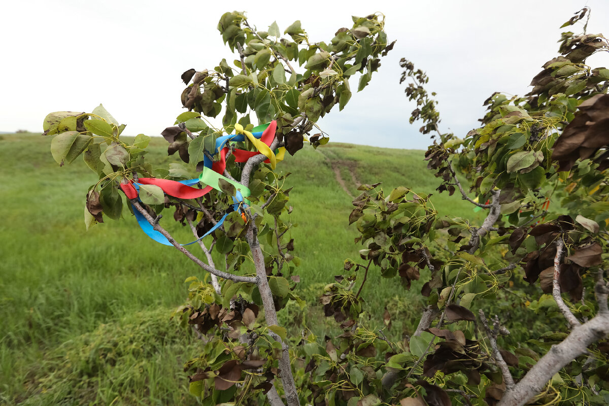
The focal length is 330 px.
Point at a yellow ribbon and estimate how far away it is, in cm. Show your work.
Position in the image: (258, 145)
Edges: (235, 124), (276, 162)
Size in the image = √((276 − 235)² + (162 − 124)²) = 56 px
True size ≈ 11.5 cm
Distance from the camera = focal length × true size ÷ size in the image = 330 × 11.5 ÷ 56 = 67.8 cm
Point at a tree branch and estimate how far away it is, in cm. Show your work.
Position in the image: (186, 251)
Edges: (130, 200), (255, 283)
Size in the image = √((255 − 130)² + (283 − 200)²) = 150 px
True size ≈ 29.4 cm
Distance from the camera = focal length × true size ÷ size in the image = 330 × 29.4 ÷ 150 = 64.7 cm
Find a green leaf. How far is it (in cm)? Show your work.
Position in the image: (56, 121)
Edges: (42, 128), (83, 112)
Size in the image = √((83 − 42)² + (128 − 112)²) = 44 px
True size ≈ 7.9 cm
Distance from the camera = focal length × true size ÷ size in the image = 330 × 7.9 ÷ 44 = 59.2 cm
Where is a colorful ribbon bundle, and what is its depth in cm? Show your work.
Position in the image: (211, 176)
Edges: (137, 220), (276, 130)
Size in the image = √((276 − 137)² + (220 − 130)²) = 166 px
True size ≈ 33.8 cm
Distance from the camera = focal length × true size ÷ size in the image = 330 × 33.8 ÷ 166 = 67.2 cm
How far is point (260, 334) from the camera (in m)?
0.665
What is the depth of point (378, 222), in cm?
83.3
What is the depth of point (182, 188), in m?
0.671
